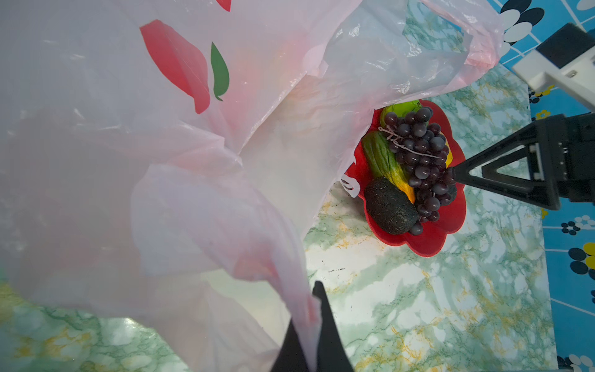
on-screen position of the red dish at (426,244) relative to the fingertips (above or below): above
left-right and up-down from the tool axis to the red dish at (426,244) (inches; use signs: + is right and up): (7.0, -5.6)
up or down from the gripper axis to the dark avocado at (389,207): down
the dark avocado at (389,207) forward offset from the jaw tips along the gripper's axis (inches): 6.6
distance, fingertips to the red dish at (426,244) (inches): 11.2
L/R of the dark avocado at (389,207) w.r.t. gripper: right
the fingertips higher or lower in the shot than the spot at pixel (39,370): higher
